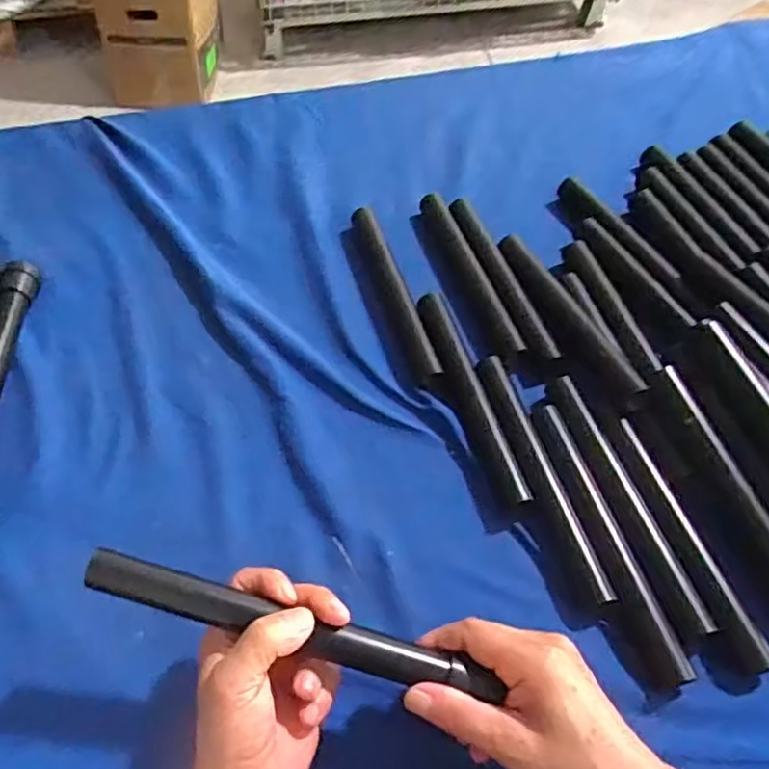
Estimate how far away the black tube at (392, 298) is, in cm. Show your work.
Endpoints: (357, 209), (431, 384)
Actual size ≈ 17.7 cm
Size in pixels = √((431 - 357)² + (384 - 209)²) = 190 px
Focal length ≈ 650 px
Depth = focal length · actual size / size in pixels = 650 · 17.7 / 190 = 60.6 cm
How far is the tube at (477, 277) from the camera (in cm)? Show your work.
Endpoints: (424, 196), (516, 359)
Actual size ≈ 17.5 cm
Size in pixels = √((516 - 424)² + (359 - 196)²) = 187 px
Depth = focal length · actual size / size in pixels = 650 · 17.5 / 187 = 60.8 cm
